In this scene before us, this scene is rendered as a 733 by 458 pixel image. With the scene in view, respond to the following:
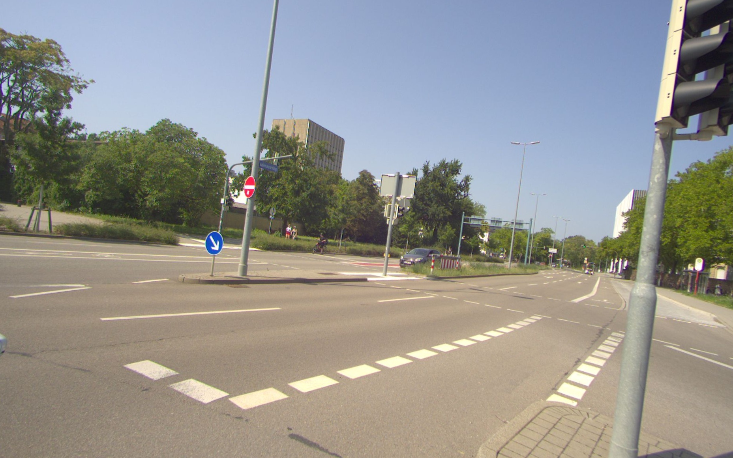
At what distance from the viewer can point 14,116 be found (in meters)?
39.1

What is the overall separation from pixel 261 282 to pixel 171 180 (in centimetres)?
2039

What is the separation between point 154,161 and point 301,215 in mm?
18351

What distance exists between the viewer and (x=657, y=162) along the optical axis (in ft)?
8.88

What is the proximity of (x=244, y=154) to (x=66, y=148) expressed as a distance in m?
21.8

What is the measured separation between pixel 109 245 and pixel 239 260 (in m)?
5.77

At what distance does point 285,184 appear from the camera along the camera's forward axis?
3994cm

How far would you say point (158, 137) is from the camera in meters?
28.8

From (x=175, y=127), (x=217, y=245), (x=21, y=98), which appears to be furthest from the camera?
(x=21, y=98)

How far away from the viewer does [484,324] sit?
8480 millimetres

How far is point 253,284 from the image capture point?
34.1 feet

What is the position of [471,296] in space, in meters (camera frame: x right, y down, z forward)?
(3.59, 2.25, 13.25)

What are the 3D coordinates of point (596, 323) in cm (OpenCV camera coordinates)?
(627, 247, 1044)

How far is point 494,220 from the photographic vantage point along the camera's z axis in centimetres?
6360

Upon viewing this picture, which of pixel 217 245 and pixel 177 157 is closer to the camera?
pixel 217 245

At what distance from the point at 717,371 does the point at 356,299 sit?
7337 millimetres

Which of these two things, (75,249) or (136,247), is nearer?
(75,249)

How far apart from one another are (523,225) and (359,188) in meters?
26.5

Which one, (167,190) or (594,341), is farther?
(167,190)

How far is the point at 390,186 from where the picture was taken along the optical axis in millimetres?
18021

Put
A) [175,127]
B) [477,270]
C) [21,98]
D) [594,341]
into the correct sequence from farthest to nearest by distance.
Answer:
1. [21,98]
2. [175,127]
3. [477,270]
4. [594,341]

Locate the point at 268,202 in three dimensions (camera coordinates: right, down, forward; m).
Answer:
(-11.16, -2.94, 44.65)

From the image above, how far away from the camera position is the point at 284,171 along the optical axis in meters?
41.4
